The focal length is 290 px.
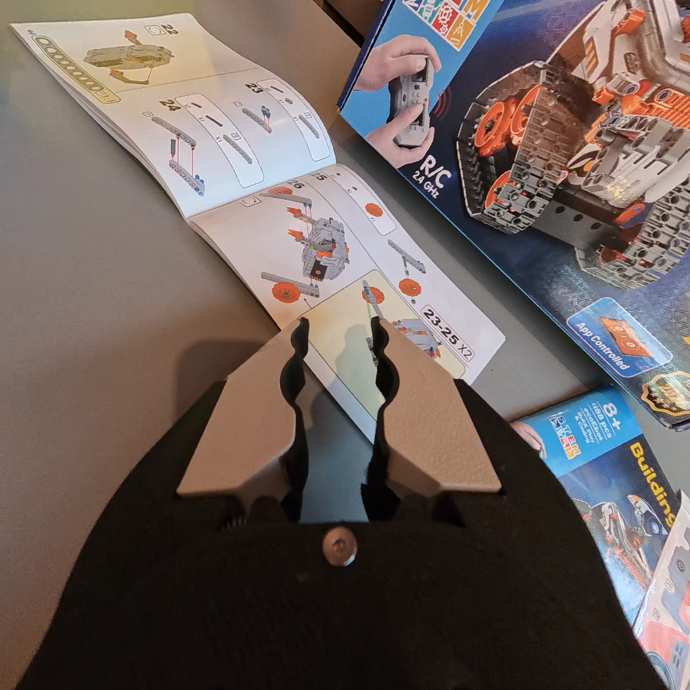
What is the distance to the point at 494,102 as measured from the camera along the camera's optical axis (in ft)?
0.557

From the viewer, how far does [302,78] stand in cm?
25.8

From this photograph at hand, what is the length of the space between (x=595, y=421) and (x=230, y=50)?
1.276 ft

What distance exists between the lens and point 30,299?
13.2 centimetres

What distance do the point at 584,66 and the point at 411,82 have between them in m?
0.092

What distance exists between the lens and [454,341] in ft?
0.634

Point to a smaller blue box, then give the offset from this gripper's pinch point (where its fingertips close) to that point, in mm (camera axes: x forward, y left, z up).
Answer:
(612, 467), offset (34, -175, -92)

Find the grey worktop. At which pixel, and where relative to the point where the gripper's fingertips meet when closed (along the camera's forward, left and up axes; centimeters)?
(93, 280), offset (-1.0, 12.3, 1.9)

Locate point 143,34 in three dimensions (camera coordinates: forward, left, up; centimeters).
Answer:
(21.6, 15.1, 23.2)

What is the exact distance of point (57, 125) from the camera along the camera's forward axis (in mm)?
170

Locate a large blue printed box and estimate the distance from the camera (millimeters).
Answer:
(541,168), 170 millimeters

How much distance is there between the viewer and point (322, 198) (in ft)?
0.645

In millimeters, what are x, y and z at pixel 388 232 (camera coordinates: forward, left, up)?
(209, -32, 81)

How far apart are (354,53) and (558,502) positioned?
1.361ft

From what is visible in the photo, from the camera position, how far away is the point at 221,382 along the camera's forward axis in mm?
93

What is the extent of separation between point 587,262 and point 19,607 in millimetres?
300

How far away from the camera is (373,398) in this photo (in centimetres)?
16.1

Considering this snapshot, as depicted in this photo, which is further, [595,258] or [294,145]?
[294,145]

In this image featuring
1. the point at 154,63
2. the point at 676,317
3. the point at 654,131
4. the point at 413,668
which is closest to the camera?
the point at 413,668

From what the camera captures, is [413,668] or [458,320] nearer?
[413,668]

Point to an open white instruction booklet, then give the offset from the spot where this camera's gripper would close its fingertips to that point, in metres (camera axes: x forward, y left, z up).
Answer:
(239, 149), offset (0.027, 0.064, 0.108)
